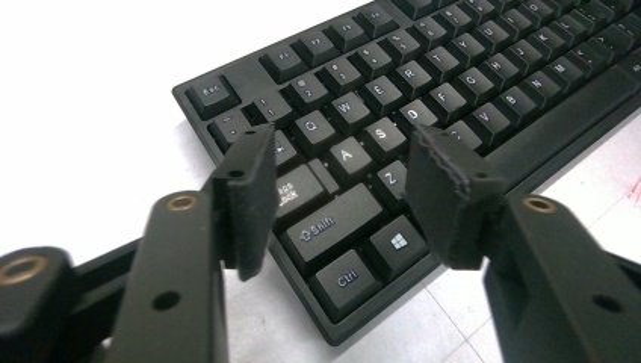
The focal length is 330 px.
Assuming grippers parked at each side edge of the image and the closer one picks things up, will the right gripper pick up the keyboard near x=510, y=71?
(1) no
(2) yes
(2)

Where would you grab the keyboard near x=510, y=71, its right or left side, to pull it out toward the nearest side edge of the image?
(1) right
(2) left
(1)

